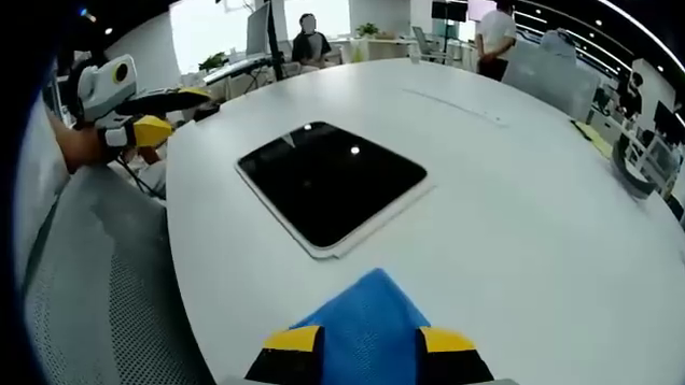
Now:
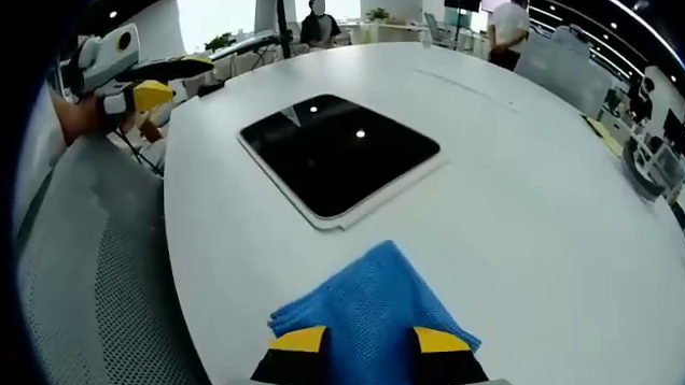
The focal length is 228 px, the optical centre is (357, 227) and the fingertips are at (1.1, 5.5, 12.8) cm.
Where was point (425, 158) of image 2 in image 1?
[413, 184]
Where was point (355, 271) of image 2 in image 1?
[349, 297]
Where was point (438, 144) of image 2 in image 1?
[425, 169]
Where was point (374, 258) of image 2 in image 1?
[366, 285]
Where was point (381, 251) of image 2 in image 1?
[373, 278]
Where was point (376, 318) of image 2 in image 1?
[371, 336]
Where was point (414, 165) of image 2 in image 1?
[402, 191]
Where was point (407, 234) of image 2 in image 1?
[397, 260]
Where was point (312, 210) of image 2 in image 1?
[309, 240]
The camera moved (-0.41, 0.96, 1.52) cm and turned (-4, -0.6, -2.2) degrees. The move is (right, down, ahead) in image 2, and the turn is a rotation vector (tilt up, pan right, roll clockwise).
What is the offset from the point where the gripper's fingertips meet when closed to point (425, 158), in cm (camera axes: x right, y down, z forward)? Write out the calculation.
In image 1: (413, 184)
Lens distortion: too large to triangulate
Depth by eye ≈ 21.4 cm
Right of the camera ≈ 6.9 cm
Down from the camera ≈ -7.0 cm
From the fingertips = (right, down, depth) − fingertips = (6.9, -7.0, 21.4) − (1.1, 5.5, 12.8) = (5.8, -12.5, 8.6) cm
Would the fingertips close on that exact spot? no
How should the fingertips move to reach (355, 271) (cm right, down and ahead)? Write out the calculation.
In image 1: (349, 297)
Lens distortion: small
Corrected for the turn = (349, 297) rotated by (4, 0.6, 2.2) degrees = (349, 280)
Parallax in y = 280 − 271 = 9 px, too small to triangulate
Depth by eye ≈ 13.5 cm
Right of the camera = (x − centre x) × depth / focal length = (355 − 357) × 13.5 / 228 = -0.1 cm
Down from the camera = (y − centre y) × depth / focal length = (271 − 227) × 13.5 / 228 = 2.6 cm
From the fingertips = (right, down, depth) − fingertips = (-0.1, 2.6, 13.5) − (1.1, 5.5, 12.8) = (-1.2, -2.9, 0.7) cm
Would the fingertips close on that exact spot? no
